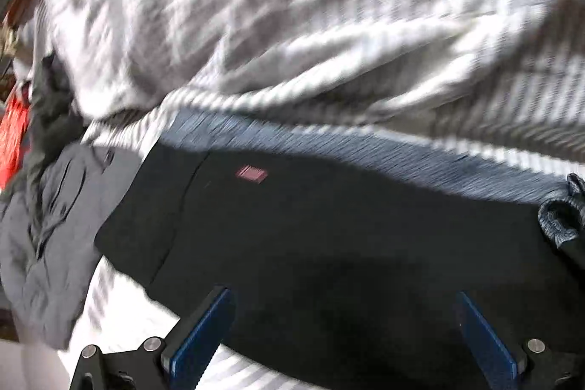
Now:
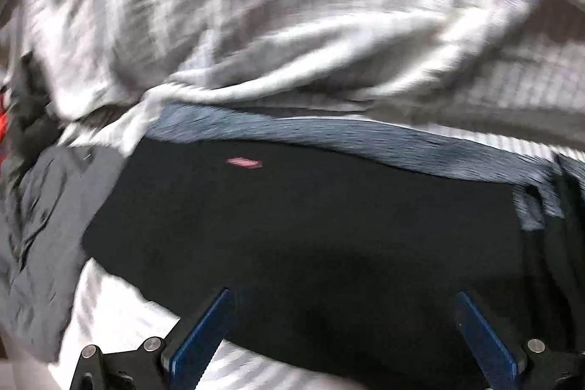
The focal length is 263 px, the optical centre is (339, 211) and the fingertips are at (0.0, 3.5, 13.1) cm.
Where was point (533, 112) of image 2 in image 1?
[553, 126]
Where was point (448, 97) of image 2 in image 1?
[466, 110]
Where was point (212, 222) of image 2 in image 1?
[217, 230]
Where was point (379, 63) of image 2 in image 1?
[394, 73]
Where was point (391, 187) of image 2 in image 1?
[401, 205]
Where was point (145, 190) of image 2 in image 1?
[156, 194]
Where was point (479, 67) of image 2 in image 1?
[497, 78]
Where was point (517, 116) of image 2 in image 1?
[538, 131]
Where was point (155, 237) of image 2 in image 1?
[164, 240]
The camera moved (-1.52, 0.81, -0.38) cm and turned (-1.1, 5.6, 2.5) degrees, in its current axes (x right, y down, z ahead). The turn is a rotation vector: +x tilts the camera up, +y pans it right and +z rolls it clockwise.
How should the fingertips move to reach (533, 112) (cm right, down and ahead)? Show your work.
In image 1: (553, 126)
Lens distortion: too large to triangulate
Depth by eye ≈ 19.1 cm
Right of the camera ≈ 18.9 cm
Down from the camera ≈ -9.7 cm
From the fingertips = (right, down, depth) - fingertips = (18.9, -9.7, 19.1) - (0.0, 3.5, 13.1) = (18.9, -13.2, 6.0) cm
Would the fingertips close on that exact spot? no
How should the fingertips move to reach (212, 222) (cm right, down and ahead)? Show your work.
In image 1: (217, 230)
Lens distortion: too large to triangulate
Depth by eye ≈ 20.0 cm
Right of the camera ≈ -10.6 cm
Down from the camera ≈ 0.9 cm
From the fingertips = (right, down, depth) - fingertips = (-10.6, 0.9, 20.0) - (0.0, 3.5, 13.1) = (-10.6, -2.6, 6.9) cm
Would the fingertips close on that exact spot? no
